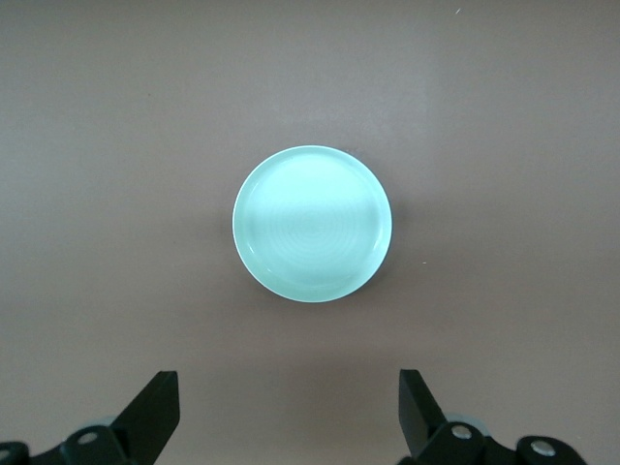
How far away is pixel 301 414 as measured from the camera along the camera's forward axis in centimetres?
50.5

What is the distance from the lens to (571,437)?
1.622 ft

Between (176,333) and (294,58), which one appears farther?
(176,333)

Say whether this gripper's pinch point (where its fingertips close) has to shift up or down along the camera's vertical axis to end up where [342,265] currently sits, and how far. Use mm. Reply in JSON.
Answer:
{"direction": "up", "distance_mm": 27}

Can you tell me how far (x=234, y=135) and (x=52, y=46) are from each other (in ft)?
0.740

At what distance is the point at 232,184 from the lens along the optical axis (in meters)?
0.444

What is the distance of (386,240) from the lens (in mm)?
434

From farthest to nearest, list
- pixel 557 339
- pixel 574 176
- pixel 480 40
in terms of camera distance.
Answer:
pixel 557 339 → pixel 574 176 → pixel 480 40

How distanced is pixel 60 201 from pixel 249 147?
24.4 cm

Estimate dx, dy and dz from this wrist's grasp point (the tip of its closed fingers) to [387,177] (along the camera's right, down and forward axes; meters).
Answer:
(0.096, -0.130, 0.270)

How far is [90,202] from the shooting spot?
1.494 ft

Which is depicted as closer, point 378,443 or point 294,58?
point 294,58

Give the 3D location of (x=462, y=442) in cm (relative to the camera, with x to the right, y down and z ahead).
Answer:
(4.0, 5.5, 9.9)

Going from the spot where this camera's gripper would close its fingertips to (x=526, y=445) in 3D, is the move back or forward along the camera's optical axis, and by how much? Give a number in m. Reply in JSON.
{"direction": "back", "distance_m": 0.067}

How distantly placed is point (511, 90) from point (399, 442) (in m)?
0.462

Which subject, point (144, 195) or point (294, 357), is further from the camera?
point (294, 357)

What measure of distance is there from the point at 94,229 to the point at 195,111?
0.194m

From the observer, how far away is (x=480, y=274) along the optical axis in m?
0.453

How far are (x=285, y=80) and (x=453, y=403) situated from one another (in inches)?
17.91

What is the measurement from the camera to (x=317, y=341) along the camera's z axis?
0.482 metres

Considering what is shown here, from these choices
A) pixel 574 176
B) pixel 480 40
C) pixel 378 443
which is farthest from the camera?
pixel 378 443

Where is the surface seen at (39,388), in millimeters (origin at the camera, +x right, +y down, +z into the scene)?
(-379, 211, 515)

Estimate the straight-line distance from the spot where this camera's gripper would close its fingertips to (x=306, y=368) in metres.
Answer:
0.344

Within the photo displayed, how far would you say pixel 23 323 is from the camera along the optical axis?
49.4 cm

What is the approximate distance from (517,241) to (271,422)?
1.294 ft

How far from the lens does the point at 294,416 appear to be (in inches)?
19.92

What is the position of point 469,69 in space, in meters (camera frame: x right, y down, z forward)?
(0.170, -0.182, 0.406)
